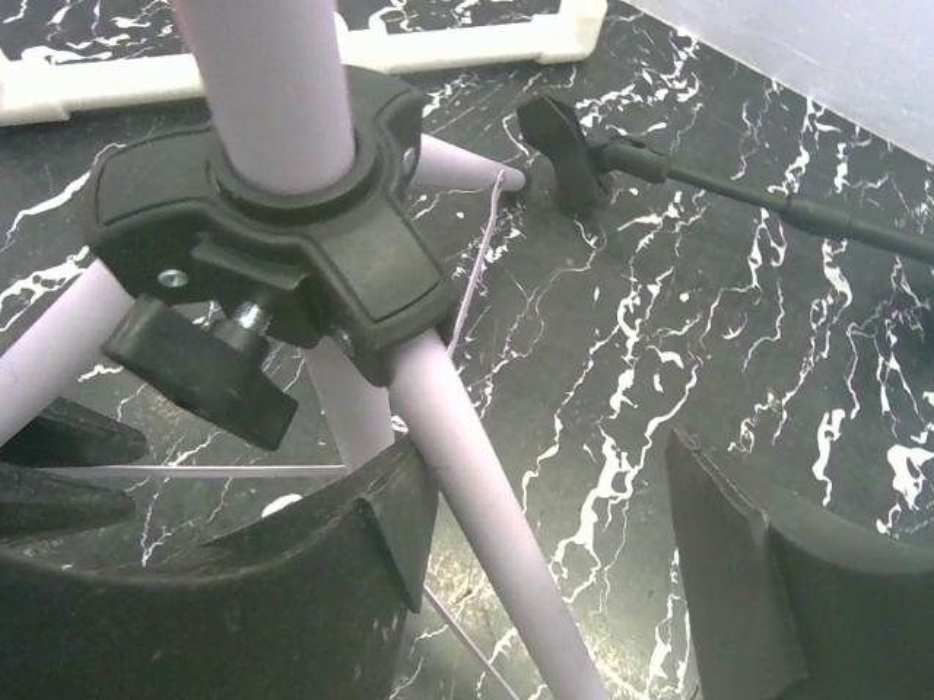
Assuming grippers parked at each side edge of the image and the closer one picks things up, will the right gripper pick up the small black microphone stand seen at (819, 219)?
yes
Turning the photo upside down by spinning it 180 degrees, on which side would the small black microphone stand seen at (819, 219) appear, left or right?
left
